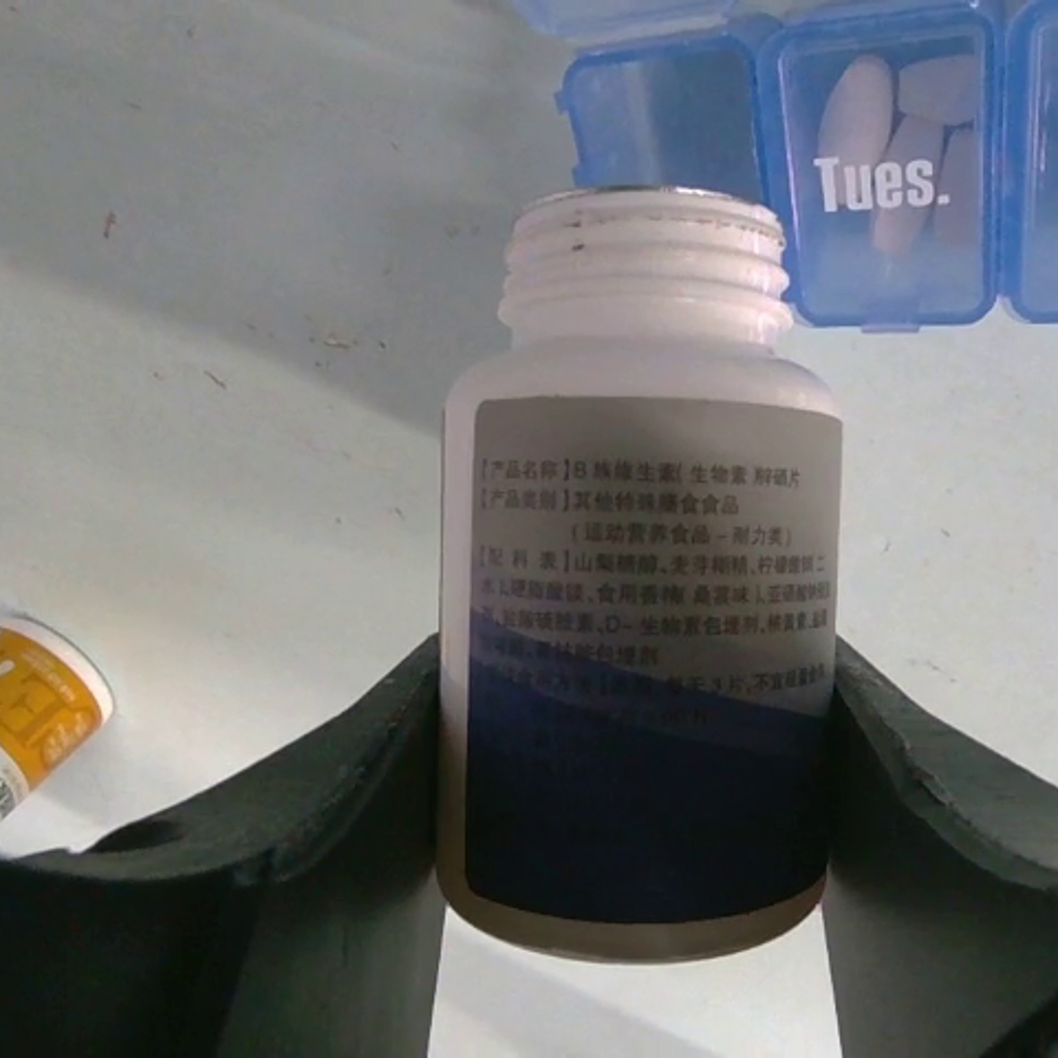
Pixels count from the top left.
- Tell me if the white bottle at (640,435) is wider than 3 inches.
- no
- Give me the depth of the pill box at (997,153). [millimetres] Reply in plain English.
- The camera sees the pill box at (997,153) at a depth of 113 millimetres.
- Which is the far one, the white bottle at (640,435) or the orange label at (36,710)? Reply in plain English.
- In this photo, of the white bottle at (640,435) and the orange label at (36,710), the more distant one is the orange label.
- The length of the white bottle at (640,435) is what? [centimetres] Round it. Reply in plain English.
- Tip to tip, the white bottle at (640,435) measures about 8 centimetres.
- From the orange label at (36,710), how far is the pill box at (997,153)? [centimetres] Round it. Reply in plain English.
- The 3D distance between the orange label at (36,710) and the pill box at (997,153) comes to 32 centimetres.
